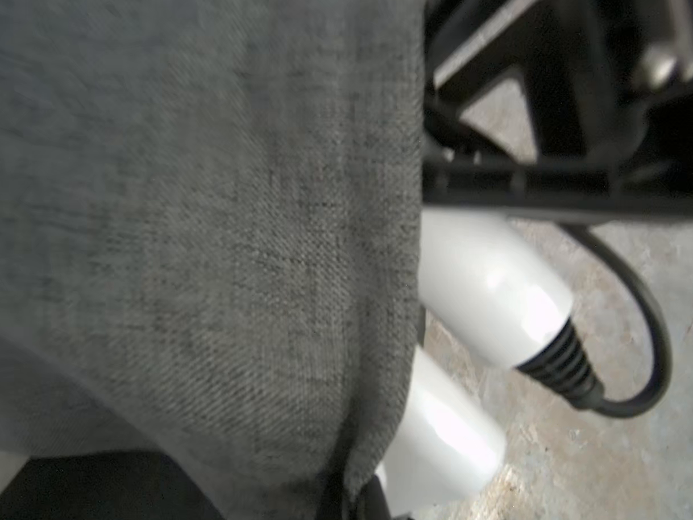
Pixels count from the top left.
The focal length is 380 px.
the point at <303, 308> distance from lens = 3.0 inches
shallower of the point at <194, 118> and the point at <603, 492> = the point at <194, 118>
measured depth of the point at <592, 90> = 2.5 inches
